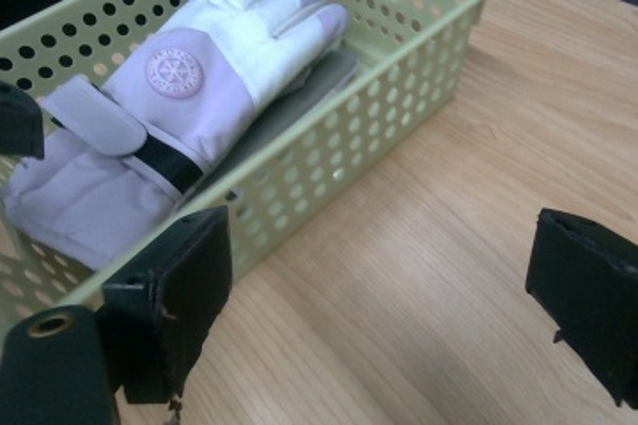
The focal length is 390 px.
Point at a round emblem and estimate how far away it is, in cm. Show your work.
Pixel: (174, 66)
Edges: (146, 72), (201, 72)
Size in pixels = 201 - 146 = 55 px
Real size ~ 2.9 cm
Distance = focal length * real size / size in pixels = 390 * 2.9 / 55 = 20.6 cm
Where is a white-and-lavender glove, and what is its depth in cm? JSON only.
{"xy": [153, 128], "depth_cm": 20.0}
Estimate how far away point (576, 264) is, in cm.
7.9
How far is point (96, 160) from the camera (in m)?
0.194
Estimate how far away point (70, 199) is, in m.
0.183
